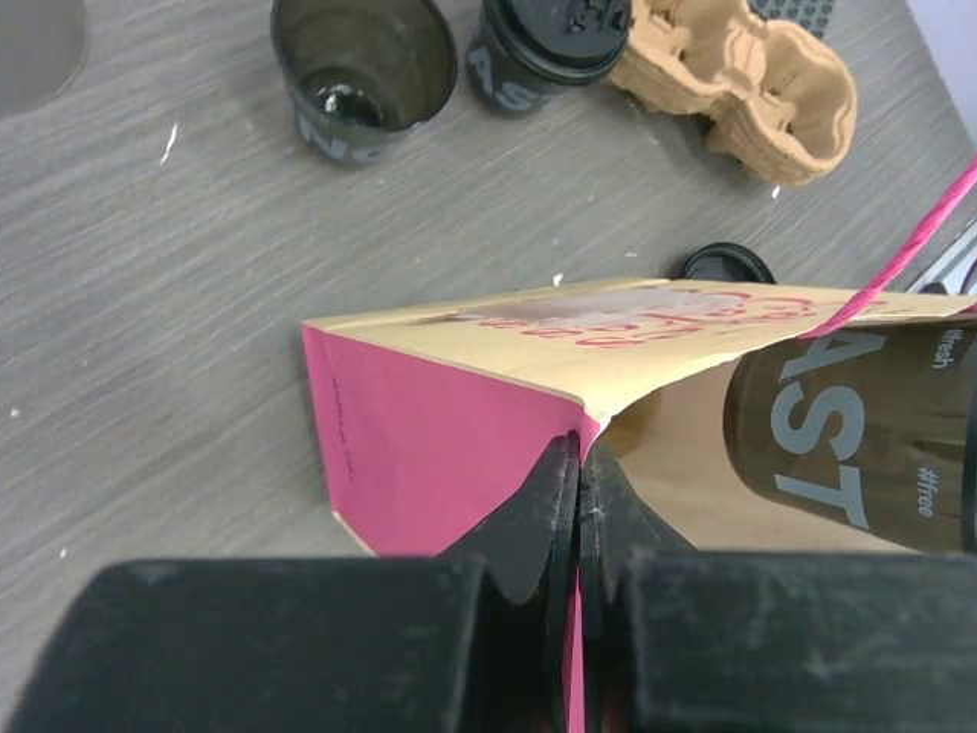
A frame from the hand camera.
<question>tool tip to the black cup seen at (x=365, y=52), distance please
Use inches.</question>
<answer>It measures 13.1 in.</answer>
